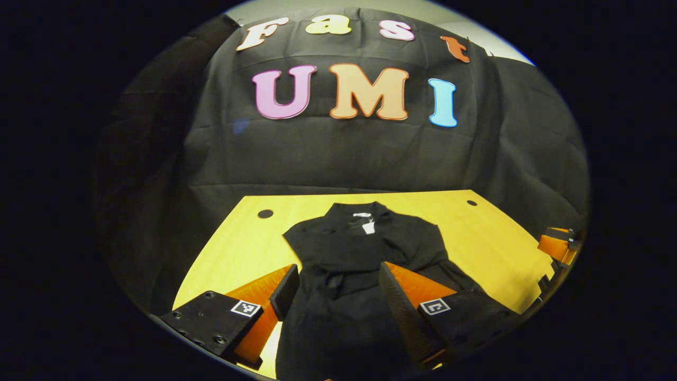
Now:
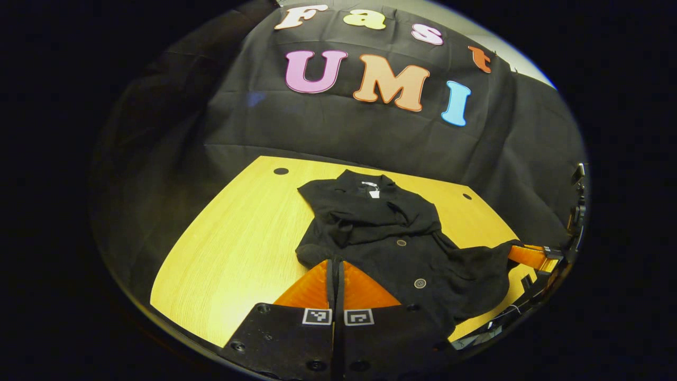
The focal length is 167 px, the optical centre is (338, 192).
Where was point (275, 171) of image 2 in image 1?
[259, 215]
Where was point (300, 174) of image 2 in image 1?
[285, 215]
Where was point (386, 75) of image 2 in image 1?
[362, 85]
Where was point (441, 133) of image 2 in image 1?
[432, 139]
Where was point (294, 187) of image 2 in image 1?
[279, 233]
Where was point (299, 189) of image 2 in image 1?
[284, 236]
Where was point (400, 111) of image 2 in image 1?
[384, 122]
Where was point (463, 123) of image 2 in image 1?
[454, 122]
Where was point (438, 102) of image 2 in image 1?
[424, 105]
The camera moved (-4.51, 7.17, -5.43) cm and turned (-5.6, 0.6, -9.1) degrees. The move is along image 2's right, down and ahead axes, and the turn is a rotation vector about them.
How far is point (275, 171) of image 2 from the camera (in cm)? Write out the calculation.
Match in image 1: (259, 215)
Lens distortion: too large to triangulate
Depth by eye: about 54.7 cm
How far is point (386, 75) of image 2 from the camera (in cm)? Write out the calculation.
Match in image 1: (362, 85)
Lens distortion: too large to triangulate
Depth by eye: about 56.2 cm
